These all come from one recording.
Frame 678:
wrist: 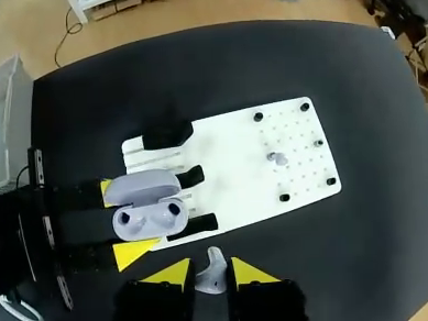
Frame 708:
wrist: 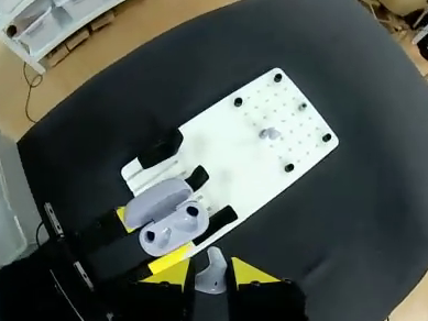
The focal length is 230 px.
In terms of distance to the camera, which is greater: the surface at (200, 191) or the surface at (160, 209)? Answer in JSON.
{"answer": "surface at (200, 191)"}
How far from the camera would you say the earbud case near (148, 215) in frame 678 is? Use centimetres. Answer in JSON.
{"answer_cm": 13.8}
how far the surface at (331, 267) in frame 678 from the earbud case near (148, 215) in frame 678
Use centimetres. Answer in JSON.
{"answer_cm": 29.9}
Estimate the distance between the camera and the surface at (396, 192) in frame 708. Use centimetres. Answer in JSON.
{"answer_cm": 31.0}
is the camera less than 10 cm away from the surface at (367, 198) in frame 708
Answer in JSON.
{"answer": false}
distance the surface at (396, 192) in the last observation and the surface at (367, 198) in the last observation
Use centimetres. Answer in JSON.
{"answer_cm": 7.1}
